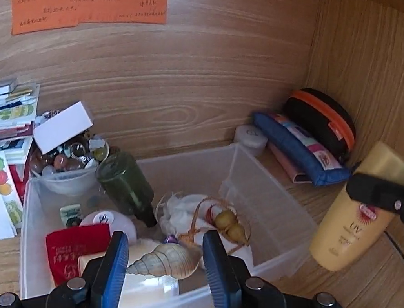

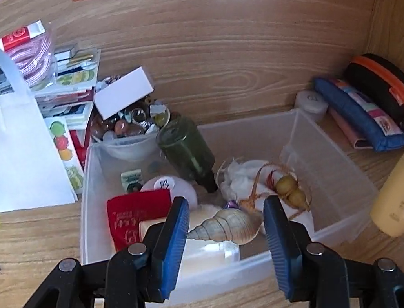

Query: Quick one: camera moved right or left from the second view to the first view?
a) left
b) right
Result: b
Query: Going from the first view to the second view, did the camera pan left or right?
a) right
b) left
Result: b
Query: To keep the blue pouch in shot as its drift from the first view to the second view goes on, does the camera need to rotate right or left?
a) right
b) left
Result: a
